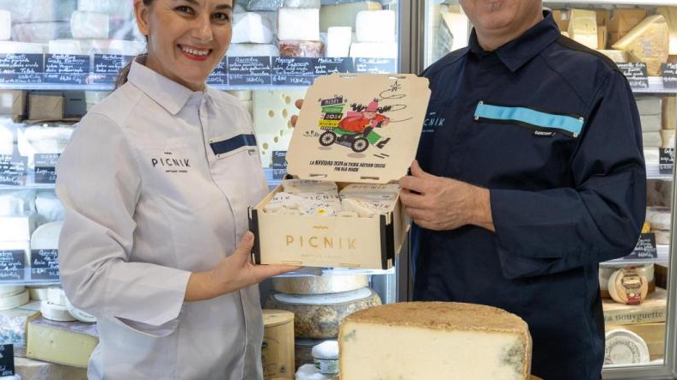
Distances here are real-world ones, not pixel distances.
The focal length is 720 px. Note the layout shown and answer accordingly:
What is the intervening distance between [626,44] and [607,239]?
4.95ft

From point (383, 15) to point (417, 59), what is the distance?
10.1 inches

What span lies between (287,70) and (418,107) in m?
1.14

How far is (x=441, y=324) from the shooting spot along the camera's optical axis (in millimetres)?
1194

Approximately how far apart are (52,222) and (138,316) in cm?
129

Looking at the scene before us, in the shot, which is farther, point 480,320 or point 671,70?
point 671,70

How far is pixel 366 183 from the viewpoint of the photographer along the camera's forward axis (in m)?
1.45

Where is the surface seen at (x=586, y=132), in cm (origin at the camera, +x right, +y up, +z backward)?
(50, 12, -145)

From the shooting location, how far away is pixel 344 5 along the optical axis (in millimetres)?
2688

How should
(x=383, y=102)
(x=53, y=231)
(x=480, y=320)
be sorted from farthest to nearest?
1. (x=53, y=231)
2. (x=383, y=102)
3. (x=480, y=320)

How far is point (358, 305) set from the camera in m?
2.61

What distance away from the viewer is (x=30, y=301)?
265 cm

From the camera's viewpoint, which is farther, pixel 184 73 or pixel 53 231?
pixel 53 231

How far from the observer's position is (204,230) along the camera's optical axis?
4.82 ft

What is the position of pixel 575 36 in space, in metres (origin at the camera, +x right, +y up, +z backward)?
(0.88, 0.57, -2.67)

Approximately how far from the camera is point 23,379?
248 centimetres

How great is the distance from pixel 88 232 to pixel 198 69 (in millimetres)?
413

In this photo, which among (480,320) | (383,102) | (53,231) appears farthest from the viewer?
(53,231)

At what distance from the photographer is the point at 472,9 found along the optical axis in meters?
1.58

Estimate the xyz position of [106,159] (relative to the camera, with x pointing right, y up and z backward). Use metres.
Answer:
(-0.44, 0.06, -1.38)

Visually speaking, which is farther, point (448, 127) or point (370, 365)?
point (448, 127)

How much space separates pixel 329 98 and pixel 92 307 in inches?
24.7

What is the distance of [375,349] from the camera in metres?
1.22
